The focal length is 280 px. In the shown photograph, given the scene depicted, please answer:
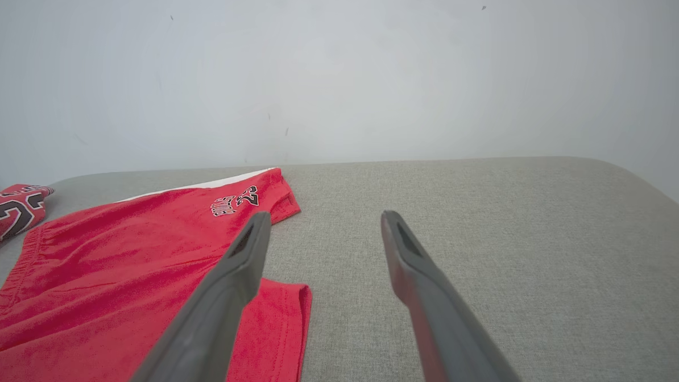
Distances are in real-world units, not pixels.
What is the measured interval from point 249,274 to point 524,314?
0.706 feet

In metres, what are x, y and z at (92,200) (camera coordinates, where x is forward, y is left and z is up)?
(0.411, 0.379, -0.015)

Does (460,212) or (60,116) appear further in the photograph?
(60,116)

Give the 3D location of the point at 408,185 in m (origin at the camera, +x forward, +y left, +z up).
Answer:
(0.363, -0.088, 0.007)

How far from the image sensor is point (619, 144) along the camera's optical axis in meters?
0.528

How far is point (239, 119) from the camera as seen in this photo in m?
0.602

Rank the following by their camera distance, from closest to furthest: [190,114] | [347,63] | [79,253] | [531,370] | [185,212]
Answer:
[531,370] → [79,253] → [185,212] → [347,63] → [190,114]

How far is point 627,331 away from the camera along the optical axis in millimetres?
190

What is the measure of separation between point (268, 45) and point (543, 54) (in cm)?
48.4

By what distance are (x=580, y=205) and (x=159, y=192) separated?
505 mm

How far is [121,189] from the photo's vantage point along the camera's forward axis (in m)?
0.437

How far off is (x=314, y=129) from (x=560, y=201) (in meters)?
0.436

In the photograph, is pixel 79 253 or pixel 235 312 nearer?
pixel 235 312

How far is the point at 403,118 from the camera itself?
55.8 centimetres

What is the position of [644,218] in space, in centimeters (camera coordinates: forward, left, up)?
(28.8, -32.2, -2.9)

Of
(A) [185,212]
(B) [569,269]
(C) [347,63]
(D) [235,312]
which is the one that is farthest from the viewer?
(C) [347,63]

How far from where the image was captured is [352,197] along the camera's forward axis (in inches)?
13.62

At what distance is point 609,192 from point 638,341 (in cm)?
21.6

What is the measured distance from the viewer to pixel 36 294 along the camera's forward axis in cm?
24.1

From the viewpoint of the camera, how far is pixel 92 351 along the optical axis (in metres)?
0.201

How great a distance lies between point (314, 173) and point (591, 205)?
0.339 m

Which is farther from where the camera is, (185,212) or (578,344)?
(185,212)

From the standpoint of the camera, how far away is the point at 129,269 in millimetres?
264
